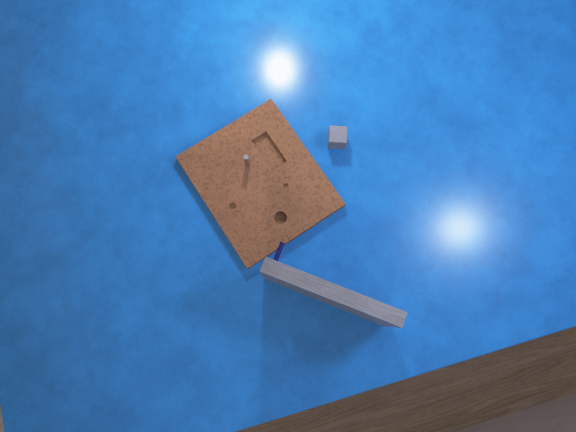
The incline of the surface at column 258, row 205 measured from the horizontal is 0 degrees.
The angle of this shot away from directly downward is 13 degrees.
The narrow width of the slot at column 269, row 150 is 2.8 centimetres.
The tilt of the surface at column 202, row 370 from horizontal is 0 degrees.
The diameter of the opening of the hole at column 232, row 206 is 1.1 centimetres.
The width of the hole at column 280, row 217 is 2.0 centimetres.
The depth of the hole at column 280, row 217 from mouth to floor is 1.0 centimetres.
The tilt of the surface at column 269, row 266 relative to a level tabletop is 0 degrees.
